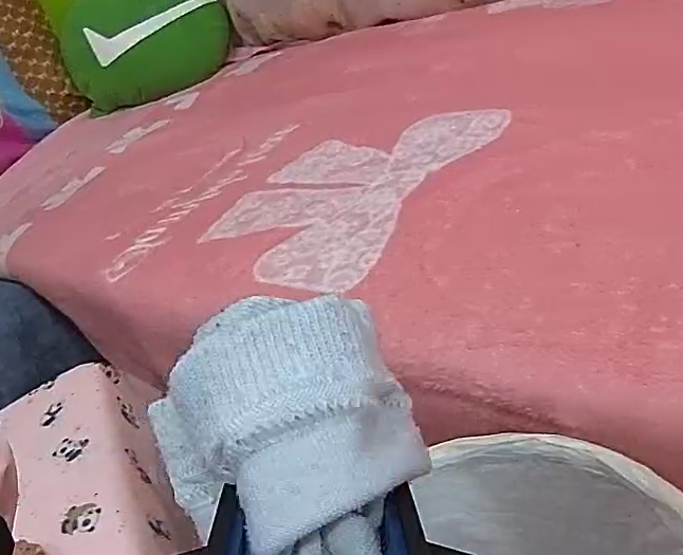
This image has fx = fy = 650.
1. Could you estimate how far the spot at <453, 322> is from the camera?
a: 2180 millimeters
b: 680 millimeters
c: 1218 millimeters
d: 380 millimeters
d
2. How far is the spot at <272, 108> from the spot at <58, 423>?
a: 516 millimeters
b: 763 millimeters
a
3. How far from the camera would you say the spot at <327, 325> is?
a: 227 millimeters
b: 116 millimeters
b
